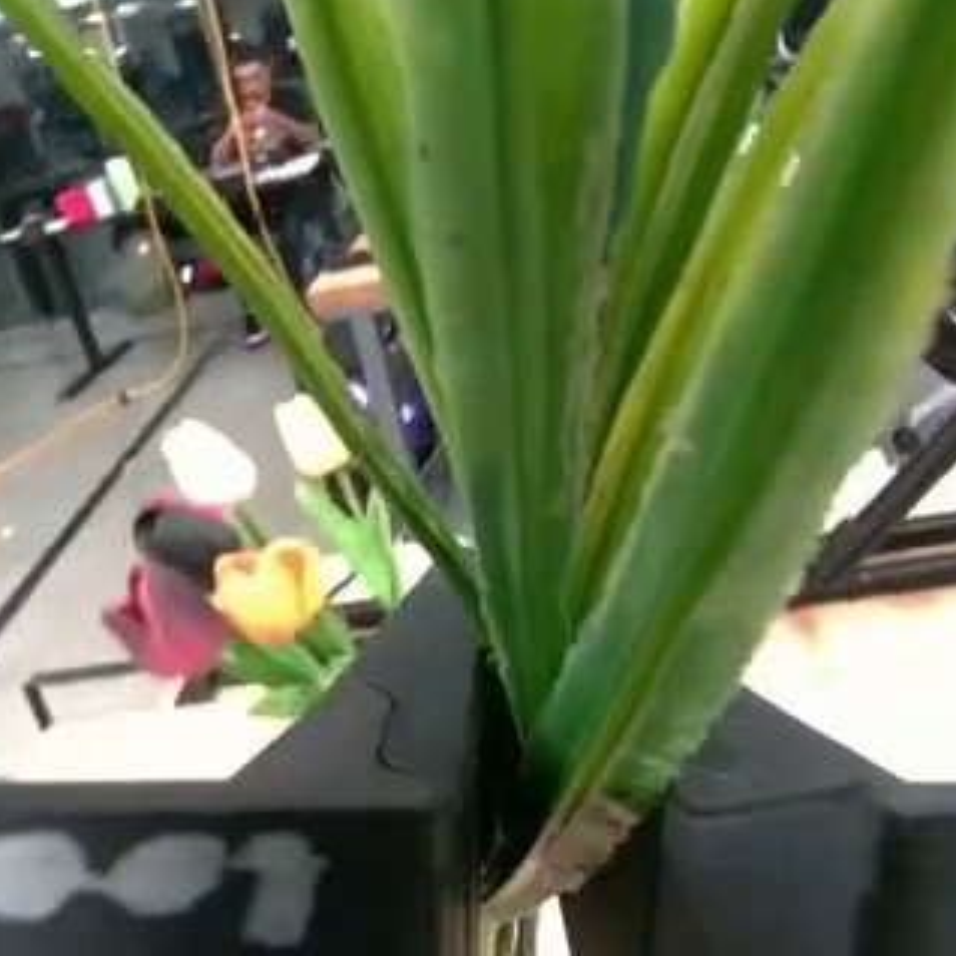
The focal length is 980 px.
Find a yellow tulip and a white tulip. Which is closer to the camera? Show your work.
Yellow tulip: pixel (272, 593), depth: about 37.2 cm
White tulip: pixel (211, 470), depth: about 44.2 cm
Depths: 37.2 < 44.2
Closer to the camera: yellow tulip
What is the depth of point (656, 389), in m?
0.07
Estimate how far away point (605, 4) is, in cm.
5.6
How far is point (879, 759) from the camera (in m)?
0.60
